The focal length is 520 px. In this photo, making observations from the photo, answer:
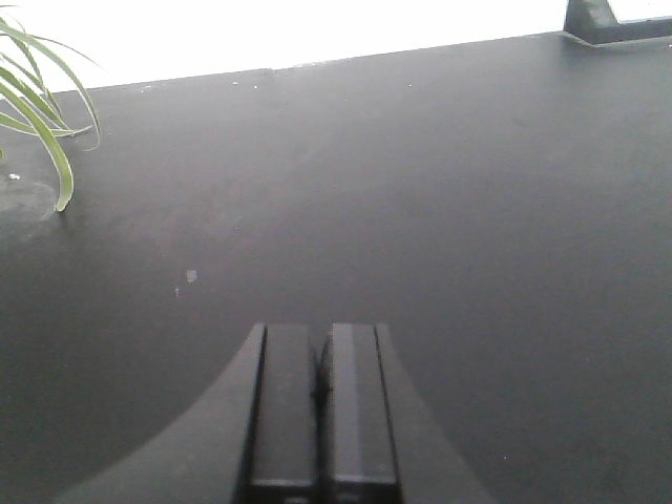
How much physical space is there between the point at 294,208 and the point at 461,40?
59.8cm

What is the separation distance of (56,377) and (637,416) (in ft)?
1.000

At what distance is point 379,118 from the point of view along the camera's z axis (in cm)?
58.4

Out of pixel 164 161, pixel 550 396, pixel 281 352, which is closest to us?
pixel 281 352

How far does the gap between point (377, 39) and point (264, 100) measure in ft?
0.936

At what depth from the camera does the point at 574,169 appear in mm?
437

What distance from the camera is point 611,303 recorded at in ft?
0.996

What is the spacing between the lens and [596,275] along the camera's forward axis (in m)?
0.326

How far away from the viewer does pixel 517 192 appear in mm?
419

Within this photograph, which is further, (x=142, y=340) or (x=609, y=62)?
(x=609, y=62)

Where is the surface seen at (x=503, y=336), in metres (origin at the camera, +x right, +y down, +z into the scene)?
(0.100, 0.060, 0.290)

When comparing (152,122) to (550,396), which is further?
(152,122)

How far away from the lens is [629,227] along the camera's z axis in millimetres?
364

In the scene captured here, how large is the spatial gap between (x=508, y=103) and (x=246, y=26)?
17.56 inches

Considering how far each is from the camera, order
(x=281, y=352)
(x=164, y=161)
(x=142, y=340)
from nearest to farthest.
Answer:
(x=281, y=352) → (x=142, y=340) → (x=164, y=161)

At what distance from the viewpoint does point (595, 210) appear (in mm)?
385

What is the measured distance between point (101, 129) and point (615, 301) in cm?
58.8

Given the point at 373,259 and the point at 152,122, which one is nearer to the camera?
the point at 373,259

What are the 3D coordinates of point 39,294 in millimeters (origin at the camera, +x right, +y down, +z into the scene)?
(-203, 47, 373)

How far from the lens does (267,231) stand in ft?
1.362

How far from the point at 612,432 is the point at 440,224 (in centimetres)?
19.1

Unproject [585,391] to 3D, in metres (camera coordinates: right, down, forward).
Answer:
(0.127, 0.079, 0.254)

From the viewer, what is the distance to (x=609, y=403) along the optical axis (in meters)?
0.246
